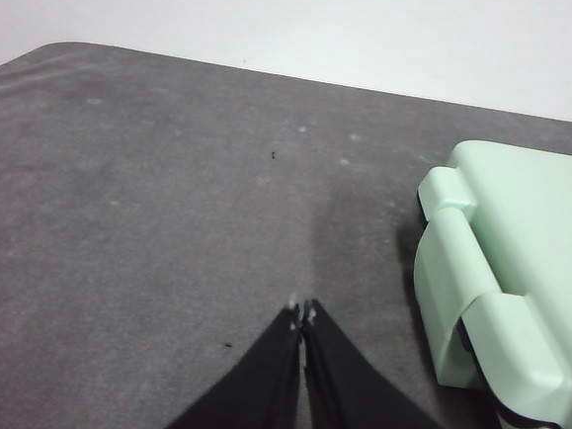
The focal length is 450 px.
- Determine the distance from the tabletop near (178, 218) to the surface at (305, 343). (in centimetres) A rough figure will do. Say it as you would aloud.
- Twenty-six centimetres
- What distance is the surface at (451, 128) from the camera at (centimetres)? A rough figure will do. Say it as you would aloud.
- Sixty centimetres
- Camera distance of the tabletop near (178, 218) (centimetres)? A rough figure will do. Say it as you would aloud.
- Thirty-five centimetres
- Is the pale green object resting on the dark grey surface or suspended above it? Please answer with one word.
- Resting
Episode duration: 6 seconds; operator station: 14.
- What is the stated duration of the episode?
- The stated duration of the episode is 6 seconds.
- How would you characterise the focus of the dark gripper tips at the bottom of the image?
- The dark gripper tips appear blurred and out of focus.
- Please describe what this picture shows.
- The picture shows a mottled dark grey surface against a white background, with a pale green, rounded object at the right and dark gripper tips at the bottom centre.
